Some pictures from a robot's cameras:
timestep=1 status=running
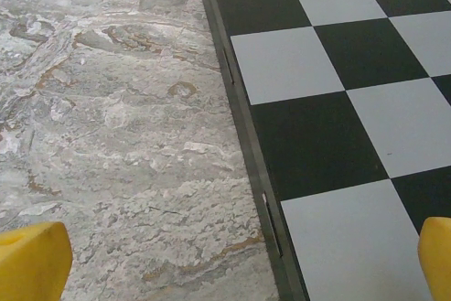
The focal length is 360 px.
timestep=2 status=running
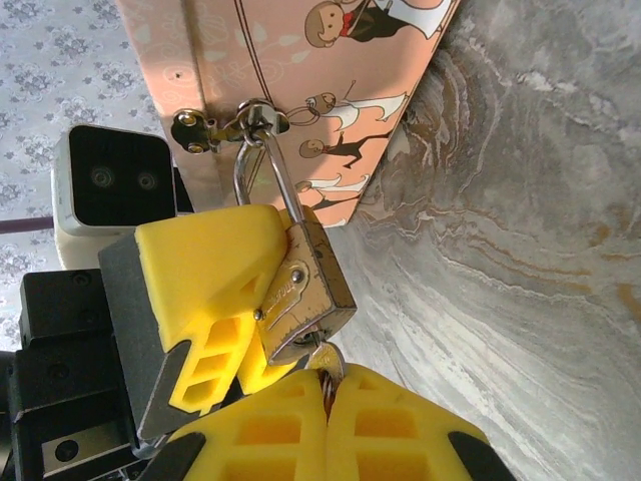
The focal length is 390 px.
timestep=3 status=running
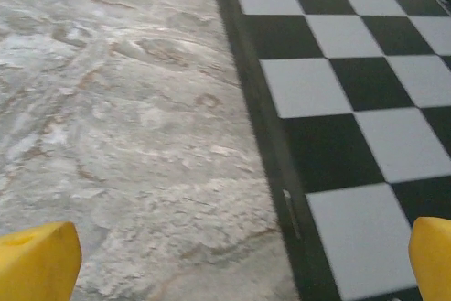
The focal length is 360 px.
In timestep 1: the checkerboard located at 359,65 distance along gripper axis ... 3.0 inches
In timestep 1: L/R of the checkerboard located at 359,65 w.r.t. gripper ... Right
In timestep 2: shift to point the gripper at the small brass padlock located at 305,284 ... Left: 0.2 inches; up: 0.9 inches
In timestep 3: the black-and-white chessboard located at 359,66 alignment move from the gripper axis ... Right: 2.6 inches; up: 0.1 inches
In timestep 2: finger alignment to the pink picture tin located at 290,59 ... Left: 0.4 inches; up: 2.8 inches
